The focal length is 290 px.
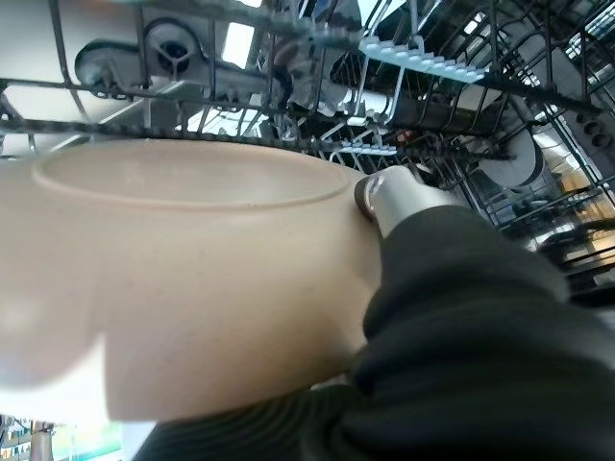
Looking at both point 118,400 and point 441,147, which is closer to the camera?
point 118,400

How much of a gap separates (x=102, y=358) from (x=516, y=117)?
403mm

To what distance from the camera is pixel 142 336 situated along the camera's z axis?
69 millimetres

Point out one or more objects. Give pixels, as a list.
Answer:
- dishwasher rack (288, 125)
- beige plate (184, 279)

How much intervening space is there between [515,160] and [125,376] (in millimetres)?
391

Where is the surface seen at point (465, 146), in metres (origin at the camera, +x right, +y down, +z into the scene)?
(0.182, -0.098, 0.328)

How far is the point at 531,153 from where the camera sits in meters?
0.311

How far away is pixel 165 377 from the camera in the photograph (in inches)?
2.66

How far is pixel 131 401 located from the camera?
67 mm

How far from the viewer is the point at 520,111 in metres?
0.314

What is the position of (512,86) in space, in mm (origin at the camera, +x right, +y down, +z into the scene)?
(162, -114, 227)

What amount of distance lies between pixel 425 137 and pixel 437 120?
0.029m

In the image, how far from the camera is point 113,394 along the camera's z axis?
6.7 cm

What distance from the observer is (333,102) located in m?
0.241

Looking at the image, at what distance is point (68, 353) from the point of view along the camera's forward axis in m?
0.067

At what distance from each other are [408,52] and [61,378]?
0.710 ft
